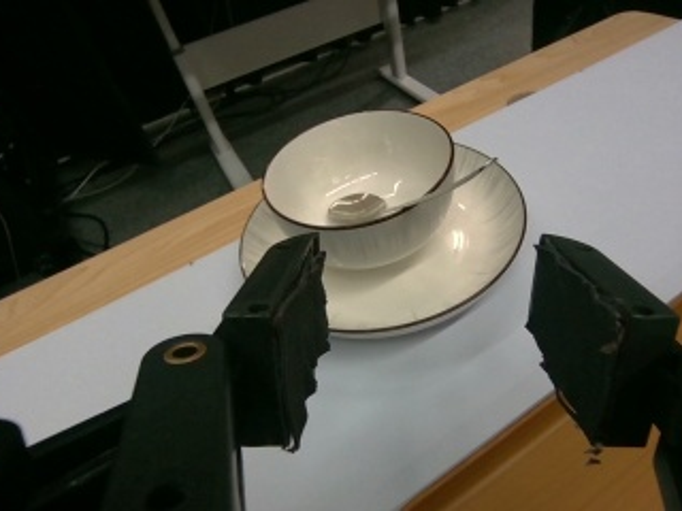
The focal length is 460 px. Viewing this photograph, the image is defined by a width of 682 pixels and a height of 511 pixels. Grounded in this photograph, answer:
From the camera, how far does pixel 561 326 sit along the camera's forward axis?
0.291 feet

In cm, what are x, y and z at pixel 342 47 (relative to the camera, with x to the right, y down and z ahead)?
(1.1, -96.3, 214.9)

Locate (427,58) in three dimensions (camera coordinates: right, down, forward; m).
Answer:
(0.376, -0.852, 1.968)

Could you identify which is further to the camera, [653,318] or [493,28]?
[493,28]

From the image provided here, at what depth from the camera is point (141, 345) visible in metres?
0.309

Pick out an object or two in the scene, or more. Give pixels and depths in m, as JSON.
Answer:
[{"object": "spoon", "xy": [356, 207], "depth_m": 0.303}]

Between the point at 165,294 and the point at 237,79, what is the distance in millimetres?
1884

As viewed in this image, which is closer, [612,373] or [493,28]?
[612,373]

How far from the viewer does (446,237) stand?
302 millimetres

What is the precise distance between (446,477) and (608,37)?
542mm

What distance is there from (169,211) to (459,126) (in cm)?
131.2

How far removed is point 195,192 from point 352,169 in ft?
4.605

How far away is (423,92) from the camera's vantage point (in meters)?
1.706

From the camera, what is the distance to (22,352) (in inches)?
12.96

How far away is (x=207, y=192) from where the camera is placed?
160.5 centimetres

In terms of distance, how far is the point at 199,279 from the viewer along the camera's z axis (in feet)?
1.120

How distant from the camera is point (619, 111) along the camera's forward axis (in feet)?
1.219

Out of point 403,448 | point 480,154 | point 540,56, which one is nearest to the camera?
point 403,448
